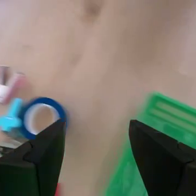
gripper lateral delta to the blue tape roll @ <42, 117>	7.0 centimeters left
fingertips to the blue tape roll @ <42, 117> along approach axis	13.8 centimeters
